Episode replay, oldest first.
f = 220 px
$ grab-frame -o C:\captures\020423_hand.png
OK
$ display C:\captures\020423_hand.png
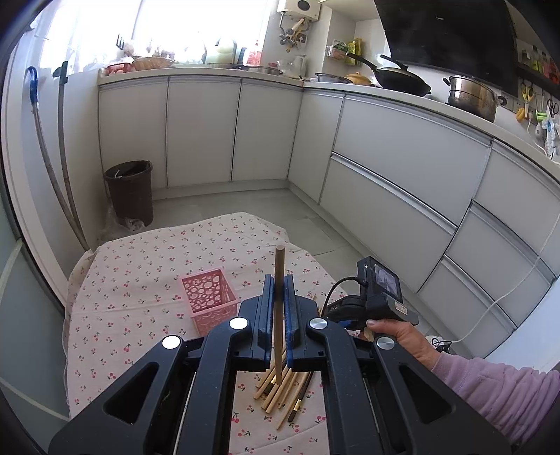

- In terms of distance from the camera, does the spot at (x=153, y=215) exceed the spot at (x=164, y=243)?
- yes
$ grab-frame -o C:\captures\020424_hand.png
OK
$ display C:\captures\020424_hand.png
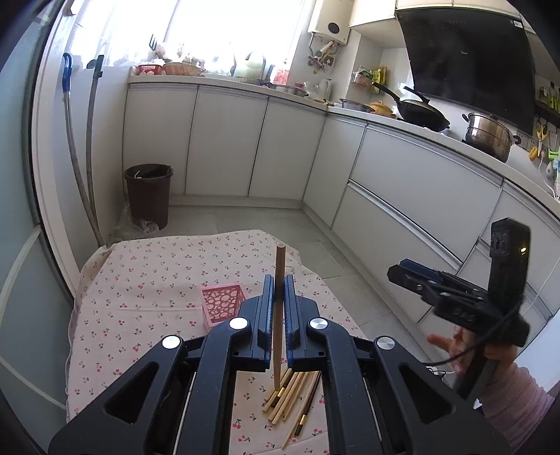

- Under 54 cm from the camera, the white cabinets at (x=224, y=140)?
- no
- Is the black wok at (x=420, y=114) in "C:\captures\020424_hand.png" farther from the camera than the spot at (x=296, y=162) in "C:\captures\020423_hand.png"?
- no
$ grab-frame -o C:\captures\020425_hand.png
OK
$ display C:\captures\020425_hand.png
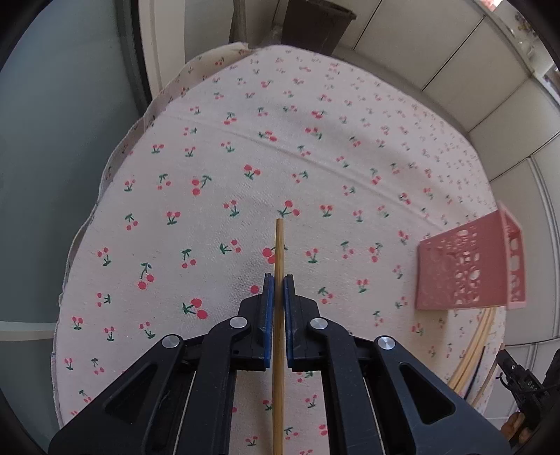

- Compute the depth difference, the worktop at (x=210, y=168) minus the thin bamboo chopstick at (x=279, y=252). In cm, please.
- about 3.1 cm
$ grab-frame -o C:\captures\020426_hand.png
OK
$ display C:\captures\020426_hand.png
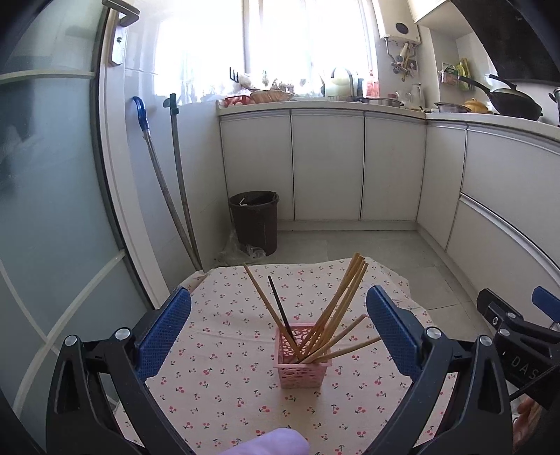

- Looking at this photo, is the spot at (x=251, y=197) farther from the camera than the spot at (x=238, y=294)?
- yes
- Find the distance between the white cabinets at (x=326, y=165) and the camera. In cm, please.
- about 113.1 cm
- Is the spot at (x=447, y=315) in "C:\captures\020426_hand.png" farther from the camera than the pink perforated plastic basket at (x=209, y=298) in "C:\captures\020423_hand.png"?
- yes
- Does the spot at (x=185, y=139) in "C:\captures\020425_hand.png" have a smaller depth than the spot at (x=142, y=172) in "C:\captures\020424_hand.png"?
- yes
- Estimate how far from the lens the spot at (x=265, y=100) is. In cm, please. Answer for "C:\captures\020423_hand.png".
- about 109.8 cm
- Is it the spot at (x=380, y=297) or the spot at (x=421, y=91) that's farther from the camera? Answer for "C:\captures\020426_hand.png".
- the spot at (x=421, y=91)
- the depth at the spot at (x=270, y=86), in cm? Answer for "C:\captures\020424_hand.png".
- about 123.5 cm
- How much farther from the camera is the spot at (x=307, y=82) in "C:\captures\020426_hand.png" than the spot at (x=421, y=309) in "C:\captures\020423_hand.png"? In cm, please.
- 68.8 cm
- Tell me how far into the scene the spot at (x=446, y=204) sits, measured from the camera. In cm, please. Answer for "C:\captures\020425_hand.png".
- about 21.4 cm
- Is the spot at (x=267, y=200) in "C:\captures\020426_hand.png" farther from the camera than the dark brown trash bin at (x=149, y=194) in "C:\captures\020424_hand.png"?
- yes
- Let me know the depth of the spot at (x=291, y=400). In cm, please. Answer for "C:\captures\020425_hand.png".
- about 11.6 cm
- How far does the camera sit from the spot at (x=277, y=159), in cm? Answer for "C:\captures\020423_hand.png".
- about 137.2 cm
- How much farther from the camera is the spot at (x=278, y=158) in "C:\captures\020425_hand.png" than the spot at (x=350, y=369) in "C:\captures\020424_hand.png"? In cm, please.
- 12.4 cm
